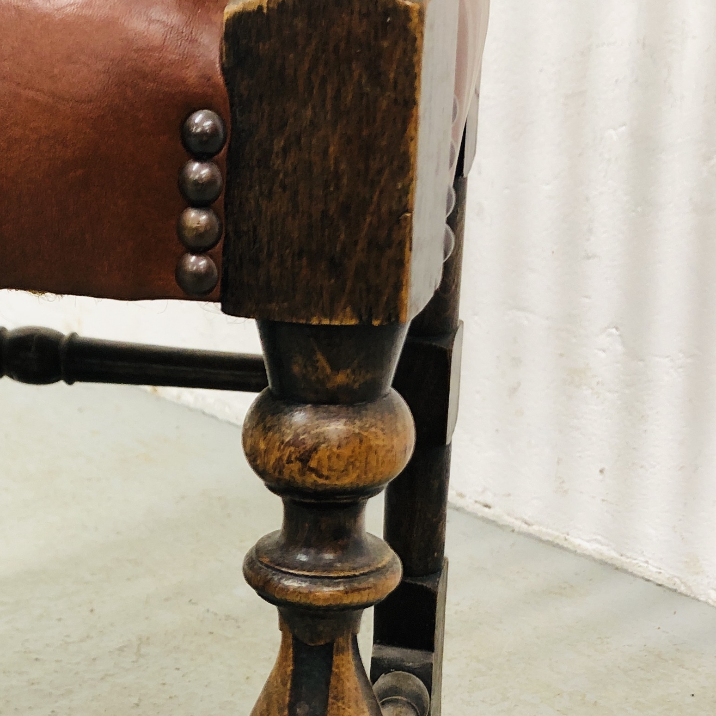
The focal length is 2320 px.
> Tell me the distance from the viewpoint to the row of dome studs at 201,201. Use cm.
69.0 cm
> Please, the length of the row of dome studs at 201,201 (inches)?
2.2 in
